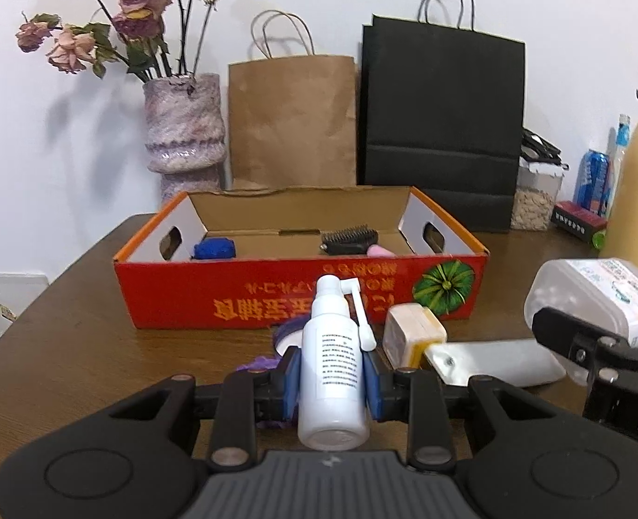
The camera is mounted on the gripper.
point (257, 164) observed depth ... 54 cm.
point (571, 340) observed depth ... 12 cm.
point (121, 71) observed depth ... 51 cm.
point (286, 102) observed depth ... 50 cm.
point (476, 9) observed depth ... 46 cm.
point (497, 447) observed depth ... 6 cm.
